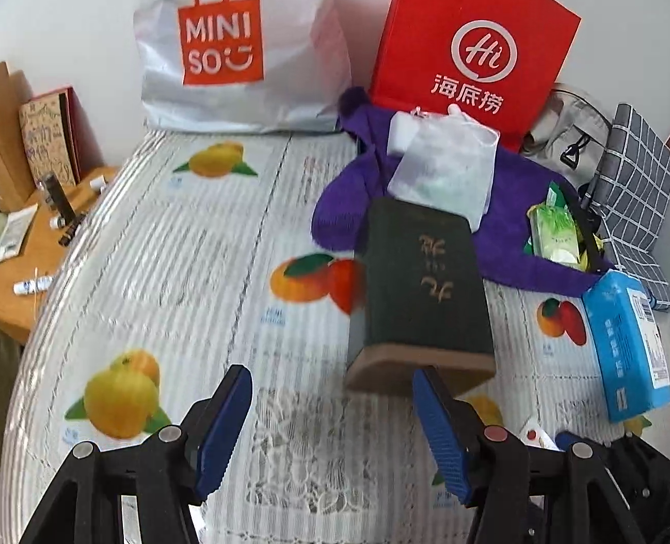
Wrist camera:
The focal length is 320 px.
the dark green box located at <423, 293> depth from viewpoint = 17 cm.
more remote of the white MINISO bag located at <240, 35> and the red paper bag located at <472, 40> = The red paper bag.
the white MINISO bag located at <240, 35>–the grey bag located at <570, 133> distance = 46 cm.
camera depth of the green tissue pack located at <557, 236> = 28 cm.
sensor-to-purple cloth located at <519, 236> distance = 32 cm.
